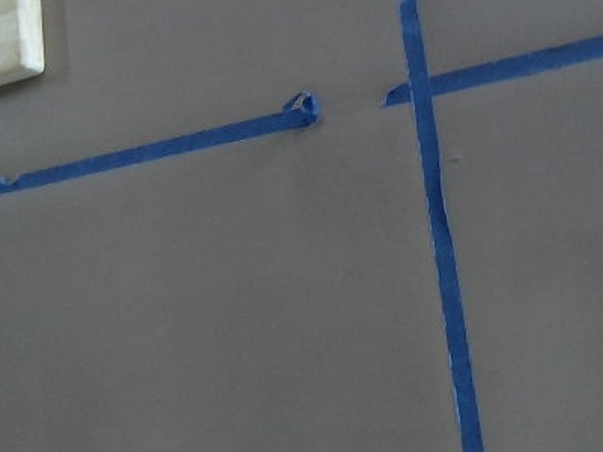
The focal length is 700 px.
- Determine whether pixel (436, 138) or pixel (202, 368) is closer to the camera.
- pixel (436, 138)
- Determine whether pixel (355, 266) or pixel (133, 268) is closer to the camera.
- pixel (355, 266)
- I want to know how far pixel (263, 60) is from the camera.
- ~36.9 centimeters
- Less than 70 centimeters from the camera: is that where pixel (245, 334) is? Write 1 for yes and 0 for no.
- 1
